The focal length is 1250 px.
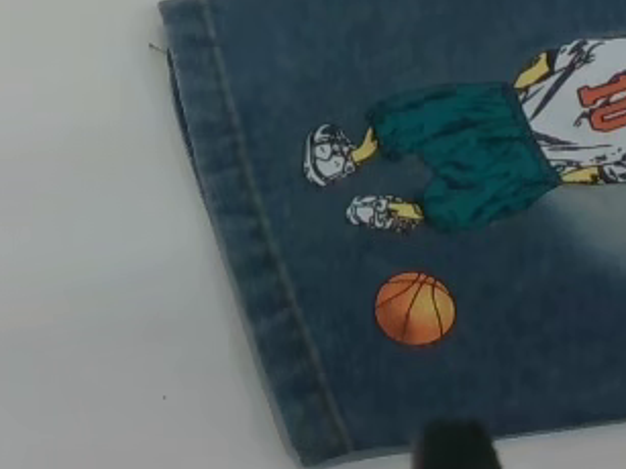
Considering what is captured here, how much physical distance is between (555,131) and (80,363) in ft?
0.614

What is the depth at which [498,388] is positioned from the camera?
41.6 cm

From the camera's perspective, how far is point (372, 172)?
17.62 inches

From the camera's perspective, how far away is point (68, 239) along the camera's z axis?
0.449m

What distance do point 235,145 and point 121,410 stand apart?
107 millimetres

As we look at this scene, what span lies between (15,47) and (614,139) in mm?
230

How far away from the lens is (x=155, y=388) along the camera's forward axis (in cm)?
42.0

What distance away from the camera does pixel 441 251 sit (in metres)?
0.434

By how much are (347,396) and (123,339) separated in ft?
0.264

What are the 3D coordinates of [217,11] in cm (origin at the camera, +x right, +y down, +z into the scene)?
(-3.7, -8.6, 48.0)

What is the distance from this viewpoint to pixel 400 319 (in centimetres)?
42.2

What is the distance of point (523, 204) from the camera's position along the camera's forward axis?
44.1cm

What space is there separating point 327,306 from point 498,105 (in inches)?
3.88

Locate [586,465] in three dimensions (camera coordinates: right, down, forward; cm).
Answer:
(8.9, 7.5, 40.9)

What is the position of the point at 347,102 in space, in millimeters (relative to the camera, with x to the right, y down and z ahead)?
(13, -49, 460)

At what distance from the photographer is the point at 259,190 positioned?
451 mm

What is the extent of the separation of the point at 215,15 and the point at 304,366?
14.7 cm

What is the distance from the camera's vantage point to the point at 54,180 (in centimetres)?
46.1
